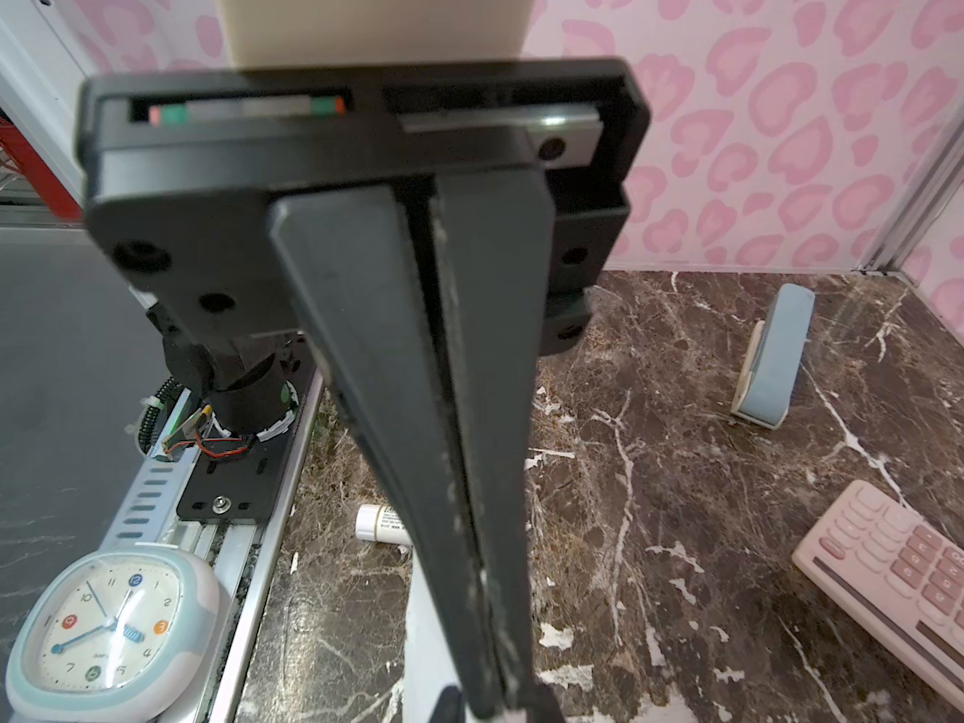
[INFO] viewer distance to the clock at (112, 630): 298mm
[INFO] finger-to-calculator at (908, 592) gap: 390mm
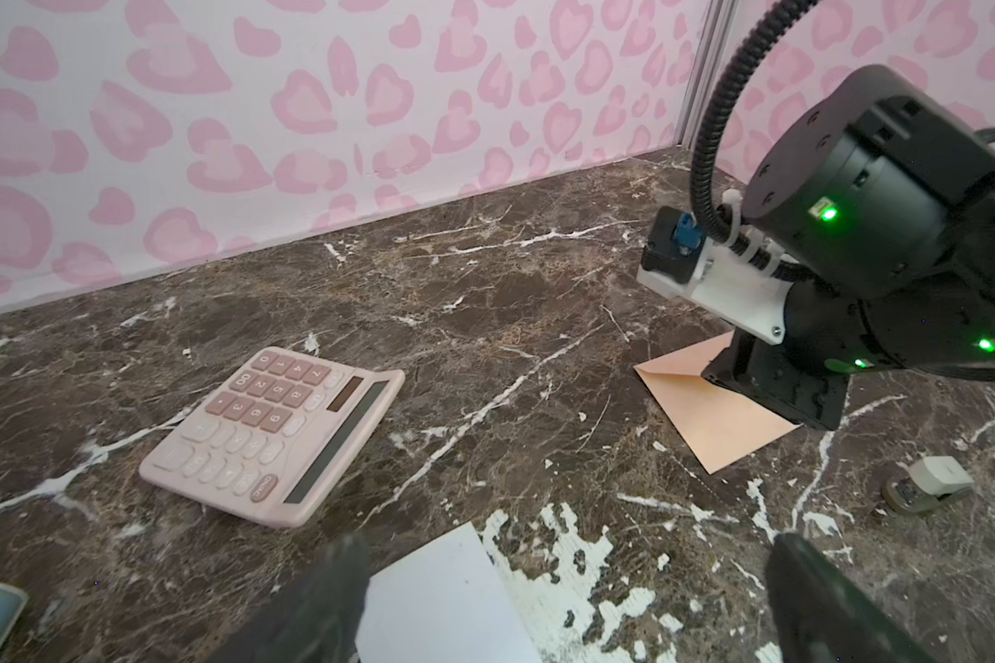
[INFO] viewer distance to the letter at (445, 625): 275mm
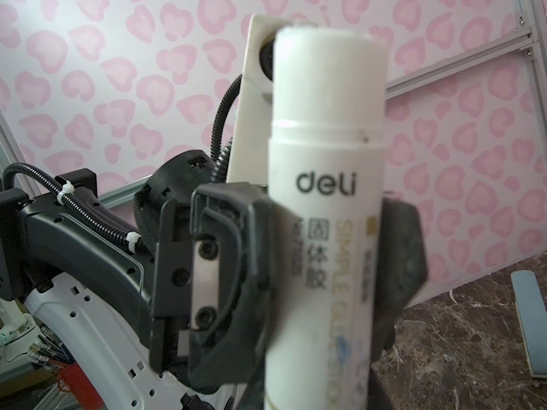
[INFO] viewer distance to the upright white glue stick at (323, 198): 57mm
